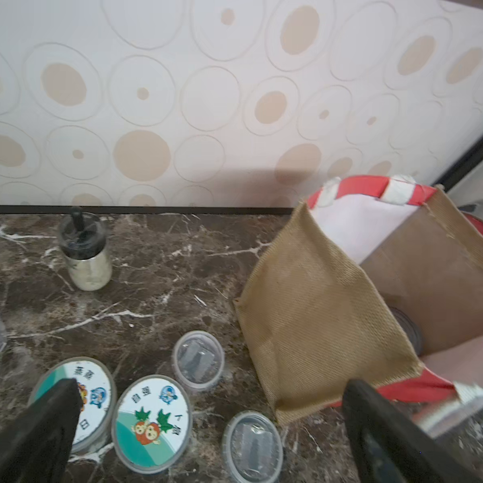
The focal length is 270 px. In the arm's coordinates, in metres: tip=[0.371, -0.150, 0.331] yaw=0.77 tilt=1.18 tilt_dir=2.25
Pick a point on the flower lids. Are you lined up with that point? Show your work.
Flower lids: pixel (152, 422)
Going straight down, the gripper lands at: (163, 452)
Offset right in the picture ≈ -0.013 m
Offset up in the picture ≈ 0.024 m
Picture right, in the arm's axes = (cos(yaw), sin(yaw)) = (cos(0.77), sin(0.77)) = (0.718, 0.696)
Picture up, in the arm's axes = (-sin(yaw), cos(yaw)) = (-0.696, 0.718)
Move = offset right * picture right + offset up * picture up = -0.013 * (0.718, 0.696) + 0.024 * (-0.696, 0.718) = (-0.026, 0.008) m
Goal = tip + move = (0.371, -0.150) + (-0.026, 0.008) = (0.345, -0.142) m
Length of the move = sqrt((-0.026)^2 + 0.008^2) = 0.027 m
Lined up (within 0.02 m)? 0.027 >= 0.02, so no
